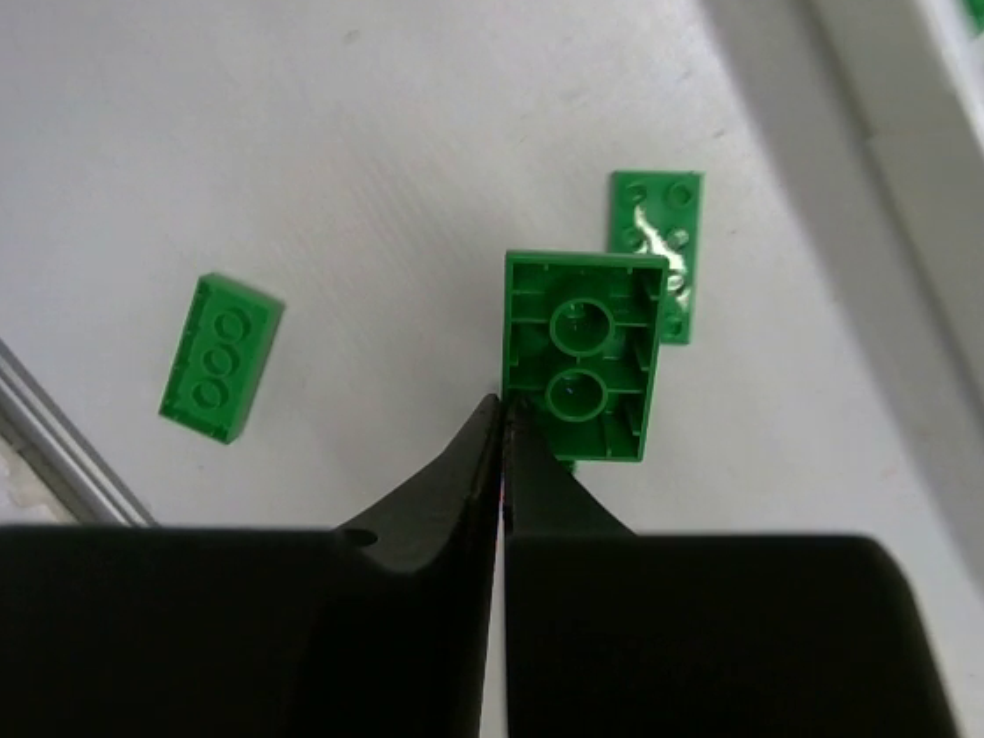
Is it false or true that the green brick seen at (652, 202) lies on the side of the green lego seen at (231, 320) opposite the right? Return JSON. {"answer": "false"}
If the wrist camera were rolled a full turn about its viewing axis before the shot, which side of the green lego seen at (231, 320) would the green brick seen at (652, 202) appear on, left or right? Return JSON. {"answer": "right"}
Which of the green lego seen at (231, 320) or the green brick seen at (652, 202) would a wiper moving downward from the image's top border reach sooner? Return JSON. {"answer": "the green brick"}
